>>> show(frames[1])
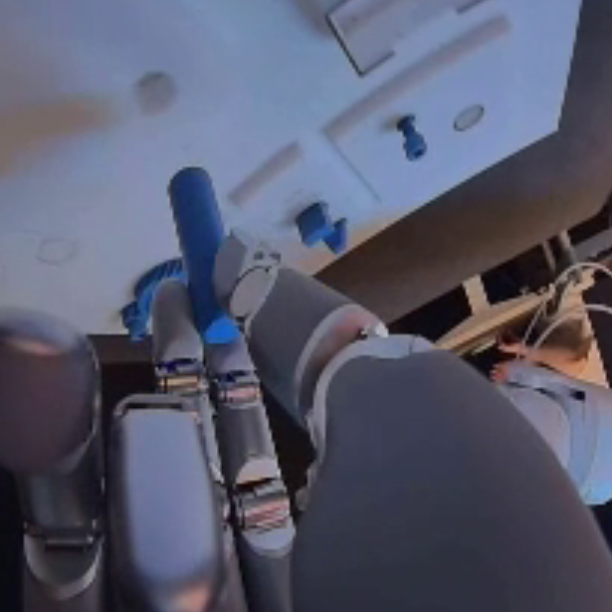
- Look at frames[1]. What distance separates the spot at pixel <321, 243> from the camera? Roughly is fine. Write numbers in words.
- Thirty-five centimetres.
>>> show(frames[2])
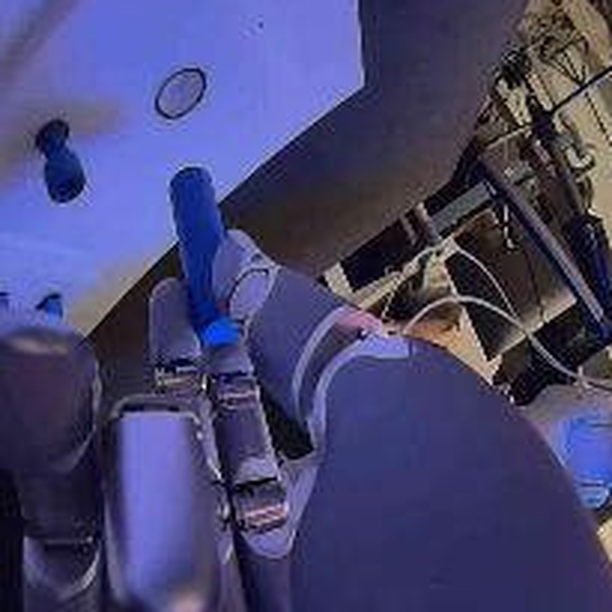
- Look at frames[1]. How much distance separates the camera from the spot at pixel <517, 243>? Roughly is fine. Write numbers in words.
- Sixty centimetres.
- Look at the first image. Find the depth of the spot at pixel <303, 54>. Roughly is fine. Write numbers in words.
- Eighteen centimetres.
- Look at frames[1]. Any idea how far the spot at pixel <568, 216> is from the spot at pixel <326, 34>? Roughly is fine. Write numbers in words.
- Fifty-seven centimetres.
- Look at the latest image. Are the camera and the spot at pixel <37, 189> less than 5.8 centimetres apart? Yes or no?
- No.
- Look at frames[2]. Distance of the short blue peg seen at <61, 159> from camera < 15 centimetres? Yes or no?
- Yes.
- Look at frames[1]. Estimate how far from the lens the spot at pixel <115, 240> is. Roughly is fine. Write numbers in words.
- Twenty-three centimetres.
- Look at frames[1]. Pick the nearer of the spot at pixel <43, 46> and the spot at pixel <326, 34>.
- The spot at pixel <43, 46>.
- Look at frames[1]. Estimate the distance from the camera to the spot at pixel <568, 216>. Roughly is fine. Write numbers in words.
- Fifty-seven centimetres.
